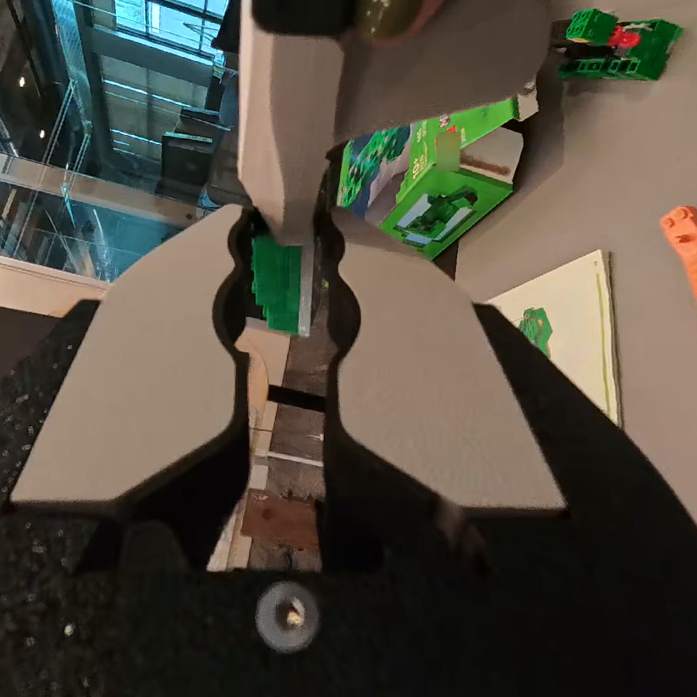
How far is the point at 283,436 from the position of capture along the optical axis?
3.67 meters

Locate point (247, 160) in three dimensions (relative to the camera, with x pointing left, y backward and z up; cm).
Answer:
(2.2, -10.6, 4.0)

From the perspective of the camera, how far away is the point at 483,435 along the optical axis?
7.8 cm

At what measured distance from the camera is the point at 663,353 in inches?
11.90

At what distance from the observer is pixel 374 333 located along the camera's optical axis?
0.297 feet

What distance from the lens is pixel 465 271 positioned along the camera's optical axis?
0.50 metres

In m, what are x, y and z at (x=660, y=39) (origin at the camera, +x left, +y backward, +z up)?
(-0.185, -0.311, 0.186)

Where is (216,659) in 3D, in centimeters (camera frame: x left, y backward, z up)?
(1.2, -5.2, -2.7)

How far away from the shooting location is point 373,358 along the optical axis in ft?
0.28

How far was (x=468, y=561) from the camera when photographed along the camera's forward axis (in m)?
0.07

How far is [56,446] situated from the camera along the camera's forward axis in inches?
2.70

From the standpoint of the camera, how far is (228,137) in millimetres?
3631
